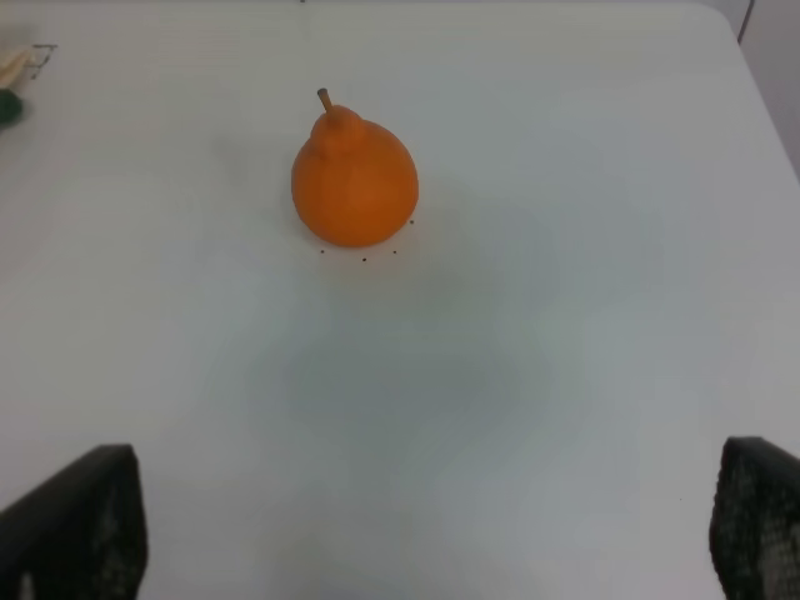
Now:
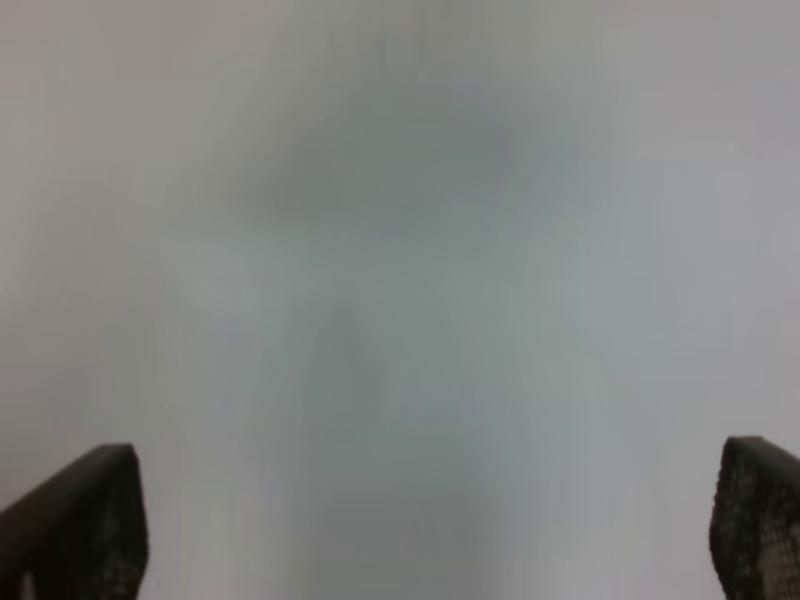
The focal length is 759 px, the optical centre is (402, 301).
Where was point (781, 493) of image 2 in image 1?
on the gripper
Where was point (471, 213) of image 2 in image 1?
[436, 387]
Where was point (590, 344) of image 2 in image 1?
[548, 492]
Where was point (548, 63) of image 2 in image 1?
[489, 272]
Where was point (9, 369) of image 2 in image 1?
hidden
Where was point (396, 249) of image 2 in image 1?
[373, 420]
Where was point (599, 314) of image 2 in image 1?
[553, 466]
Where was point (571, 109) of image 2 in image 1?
[512, 304]
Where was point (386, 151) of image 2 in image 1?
[362, 343]
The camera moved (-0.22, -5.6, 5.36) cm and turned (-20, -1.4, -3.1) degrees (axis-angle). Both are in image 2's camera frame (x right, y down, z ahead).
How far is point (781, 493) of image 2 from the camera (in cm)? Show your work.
In image 1: it moves with the camera, so can't triangulate
Depth ≈ 11.0 cm
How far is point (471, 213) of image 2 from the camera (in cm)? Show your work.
In image 1: (436, 387)
Lens distortion: small
Corrected for the turn = (436, 387) rotated by (20, 1.4, 3.1) degrees = (458, 121)
Parallax in y = 121 - 213 = -92 px
Pixels from centre = 121 - 301 = -180 px
Depth = (focal length * move down - pixels from centre * move ahead) / parallax = (759 * (-5.6) - (-180) * 5.36) / (-92) = (-4250.4 - (-964.8)) / (-92) = -3285.6 / (-92) = 35.7 cm
